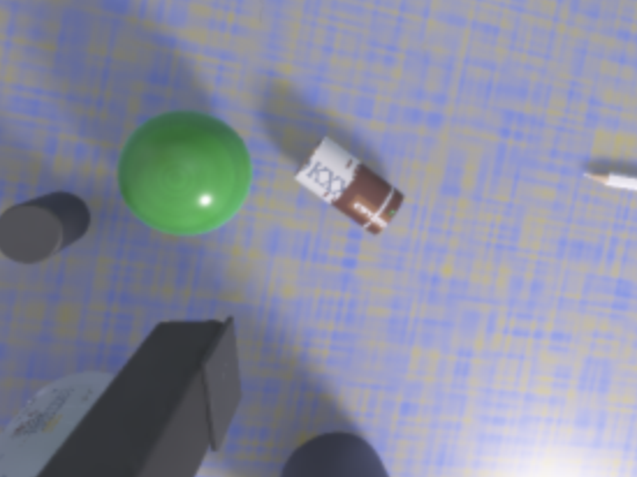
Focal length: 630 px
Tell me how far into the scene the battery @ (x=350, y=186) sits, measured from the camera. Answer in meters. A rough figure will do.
0.30 meters, roughly.
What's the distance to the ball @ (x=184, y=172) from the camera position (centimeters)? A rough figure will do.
The camera is 27 centimeters from the ball @ (x=184, y=172).
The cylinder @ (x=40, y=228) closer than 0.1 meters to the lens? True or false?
False
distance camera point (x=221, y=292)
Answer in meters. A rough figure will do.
Depth: 0.34 meters.
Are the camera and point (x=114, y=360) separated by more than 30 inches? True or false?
False
